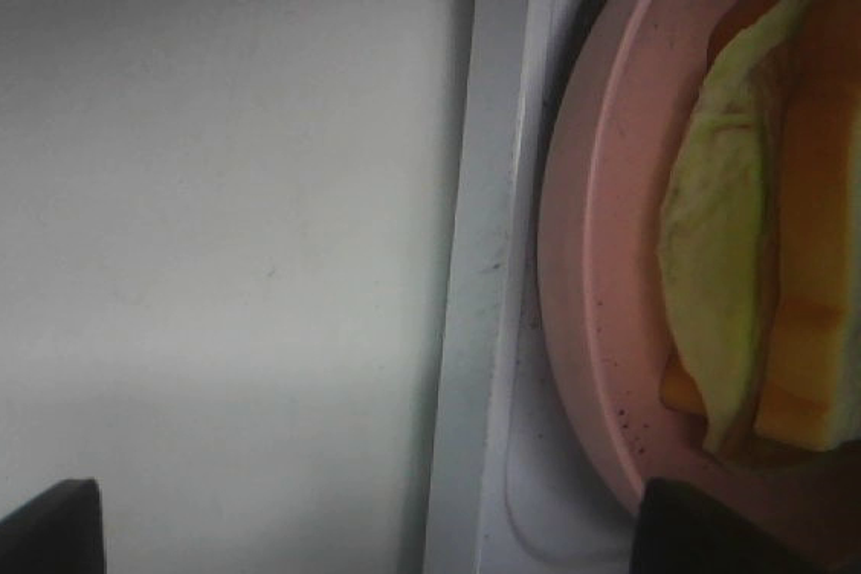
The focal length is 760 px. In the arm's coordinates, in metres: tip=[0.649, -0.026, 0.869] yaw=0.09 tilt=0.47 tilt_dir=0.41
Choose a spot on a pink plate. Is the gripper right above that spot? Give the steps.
Pink plate: at (638, 72)
Going straight down, the gripper lands at: (184, 358)
Gap right in the image ≈ 0.120 m
Gap up in the image ≈ 0.084 m
Image right, in the arm's axes = (cos(yaw), sin(yaw)) = (cos(0.09), sin(0.09)) = (0.996, 0.090)
Image up, in the arm's axes = (-sin(yaw), cos(yaw)) = (-0.090, 0.996)
Move = gap right × image right + gap up × image up = 0.120 × (0.996, 0.090) + 0.084 × (-0.090, 0.996) = (0.112, 0.094) m
Goal = tip + move = (0.649, -0.026) + (0.112, 0.094) = (0.761, 0.068) m
Distance to move = √(0.112² + 0.094²) = 0.146 m
Lined up (within 0.02 m)? 0.146 ≥ 0.02, so no
